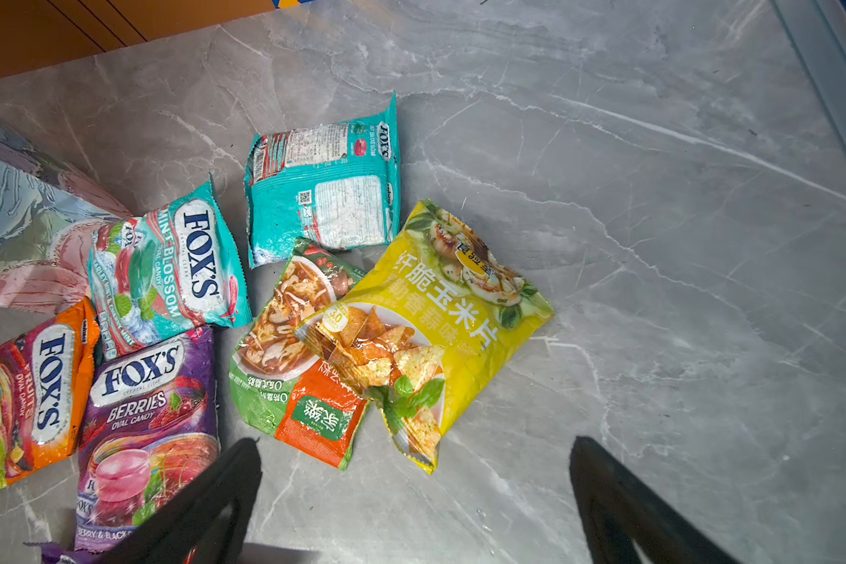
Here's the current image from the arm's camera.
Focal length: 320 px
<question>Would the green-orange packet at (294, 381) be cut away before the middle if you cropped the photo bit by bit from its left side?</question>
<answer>yes</answer>
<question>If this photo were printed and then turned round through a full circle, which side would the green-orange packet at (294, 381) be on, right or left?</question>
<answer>left</answer>
